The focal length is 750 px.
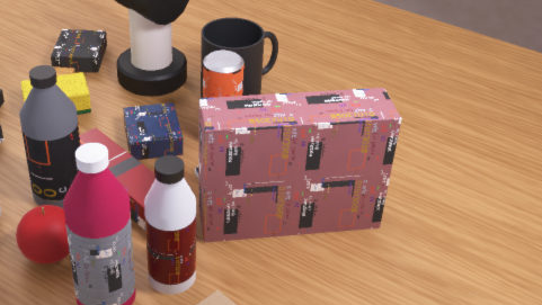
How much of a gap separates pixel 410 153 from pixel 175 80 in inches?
14.26

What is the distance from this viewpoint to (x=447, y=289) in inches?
33.81

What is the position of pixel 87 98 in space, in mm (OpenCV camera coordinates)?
(-265, -78, 1060)

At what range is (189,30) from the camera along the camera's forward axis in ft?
4.210

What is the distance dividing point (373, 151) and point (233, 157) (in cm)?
15.9

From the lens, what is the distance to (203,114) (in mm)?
808

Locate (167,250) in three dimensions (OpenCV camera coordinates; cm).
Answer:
(-10.9, 10.3, 78.2)

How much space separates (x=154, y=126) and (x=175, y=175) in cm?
28.7

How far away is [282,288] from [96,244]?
0.227 metres

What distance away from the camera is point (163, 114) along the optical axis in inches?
40.69

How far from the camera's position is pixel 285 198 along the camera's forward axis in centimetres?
86.8

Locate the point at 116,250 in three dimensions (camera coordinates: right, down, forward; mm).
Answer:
(-154, 98, 739)

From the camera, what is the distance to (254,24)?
1.091 meters

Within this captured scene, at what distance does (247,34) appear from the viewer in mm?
1109

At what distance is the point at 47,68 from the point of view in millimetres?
835

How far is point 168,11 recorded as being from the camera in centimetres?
105.1
